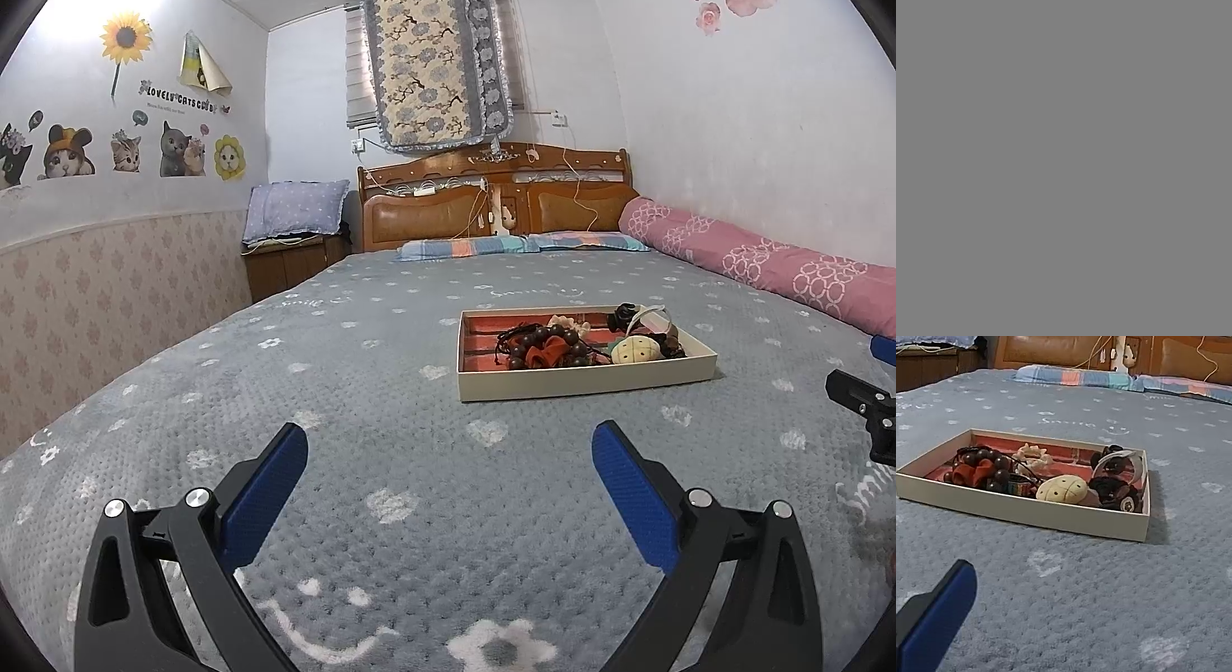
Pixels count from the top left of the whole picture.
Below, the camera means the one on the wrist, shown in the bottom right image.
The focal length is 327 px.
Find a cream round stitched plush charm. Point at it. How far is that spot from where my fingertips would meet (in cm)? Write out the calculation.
Where the fingertips would meet: pixel (1109, 554), depth ≈ 12.9 cm
Cream round stitched plush charm: pixel (1061, 489), depth ≈ 37.7 cm
Forward = object depth − fingertip depth = 37.7 − 12.9 = 24.8 cm
Right of the fingertips ≈ -5.3 cm
Down from the fingertips ≈ -0.8 cm
Total distance = √(forward² + right² + down²) = √(24.8² + (-5.3)² + (-0.8)²) = 25.4 cm
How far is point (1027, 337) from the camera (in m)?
1.99
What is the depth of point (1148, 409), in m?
1.20
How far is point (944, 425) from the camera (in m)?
0.73
